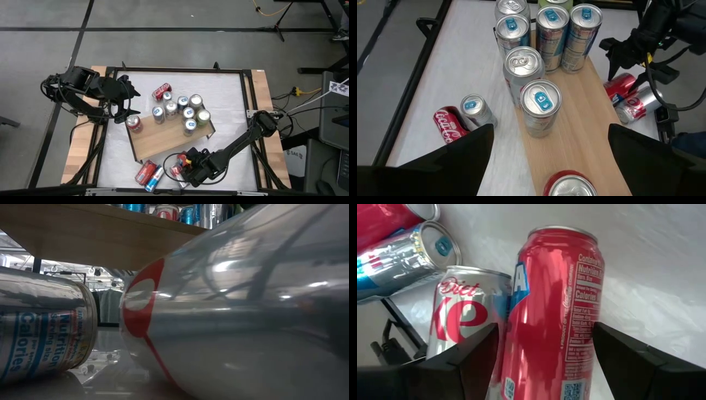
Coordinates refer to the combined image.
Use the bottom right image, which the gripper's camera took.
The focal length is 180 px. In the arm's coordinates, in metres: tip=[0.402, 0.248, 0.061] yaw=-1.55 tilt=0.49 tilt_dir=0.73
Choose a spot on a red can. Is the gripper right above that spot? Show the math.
Red can: pixel (556, 313)
Going straight down, the gripper lands at: (548, 331)
Offset right in the image ≈ 0.007 m
Offset up in the image ≈ 0.013 m
Image right, in the arm's axes = (cos(yaw), sin(yaw)) = (cos(-1.55), sin(-1.55)) = (0.021, -1.000)
Image up, in the arm's axes = (-sin(yaw), cos(yaw)) = (1.000, 0.021)
Move = offset right × image right + offset up × image up = 0.007 × (0.021, -1.000) + 0.013 × (1.000, 0.021) = (0.013, -0.007) m
Target = tip + move = (0.402, 0.248) + (0.013, -0.007) = (0.415, 0.241) m
Distance to move = √(0.013² + (-0.007)²) = 0.015 m
Lined up (within 0.02 m)? 0.015 < 0.02, so yes
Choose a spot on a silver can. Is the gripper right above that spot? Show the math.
Silver can: pixel (468, 313)
Going straight down, the gripper lands at: (548, 331)
Offset right in the image ≈ -0.054 m
Offset up in the image ≈ 0.011 m
Image right, in the arm's axes = (cos(yaw), sin(yaw)) = (cos(-1.55), sin(-1.55)) = (0.021, -1.000)
Image up, in the arm's axes = (-sin(yaw), cos(yaw)) = (1.000, 0.021)
Move = offset right × image right + offset up × image up = -0.054 × (0.021, -1.000) + 0.011 × (1.000, 0.021) = (0.010, 0.054) m
Target = tip + move = (0.402, 0.248) + (0.010, 0.054) = (0.412, 0.302) m
Distance to move = √(0.010² + 0.054²) = 0.055 m
Lined up (within 0.02 m)? 0.055 ≥ 0.02, so no
